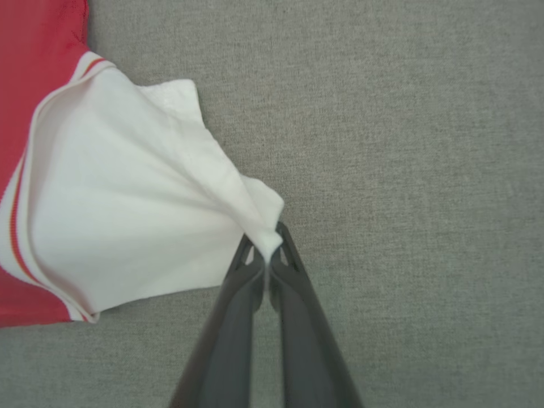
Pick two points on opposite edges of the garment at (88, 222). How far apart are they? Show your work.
Physical size ~ 15.2 cm
Opposite edges: (88, 49), (88, 321)
Apparent size = 321 - 49 = 272 px
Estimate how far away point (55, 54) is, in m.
0.16
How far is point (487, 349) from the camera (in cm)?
13.3
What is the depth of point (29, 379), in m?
0.15
